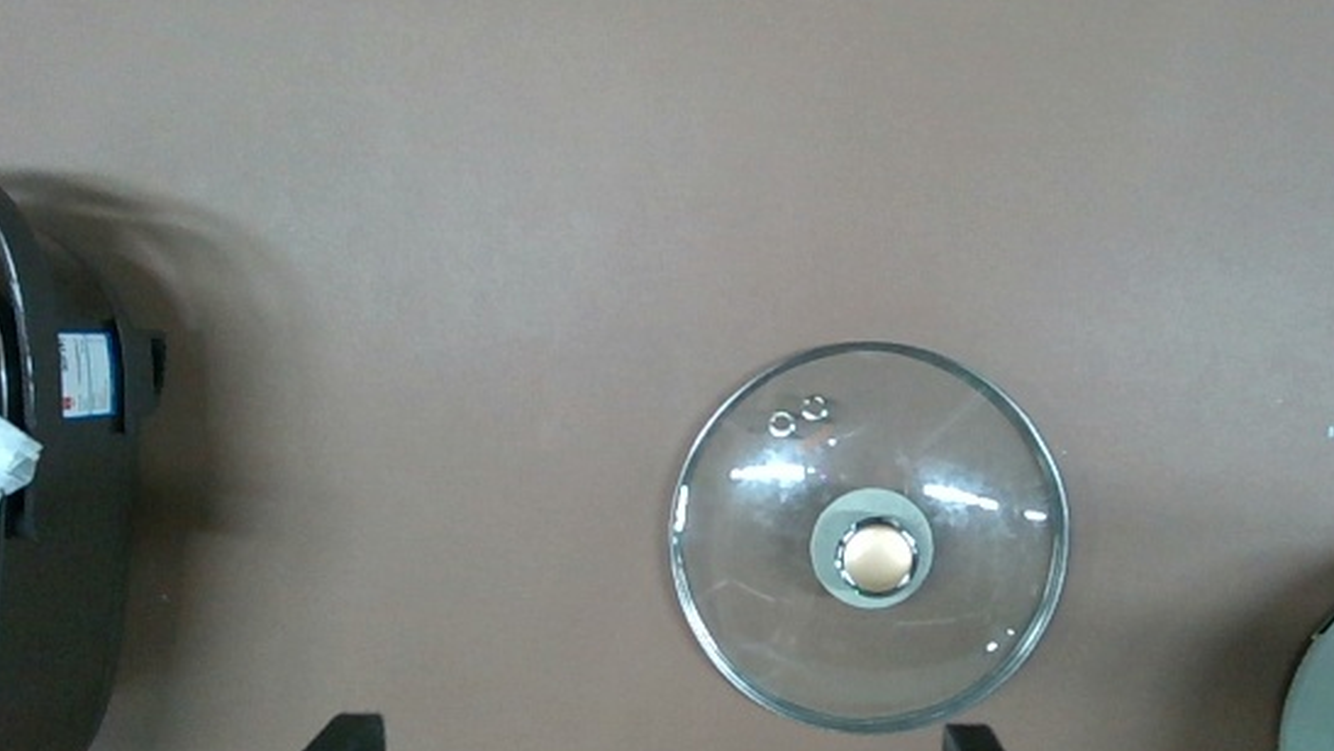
What does the lid at column 871, row 523 measure across? Answer in a sentence.
My estimate is 241 millimetres.

What distance is the lid at column 871, row 523 from the camera at? Tell me briefly.
526 millimetres.

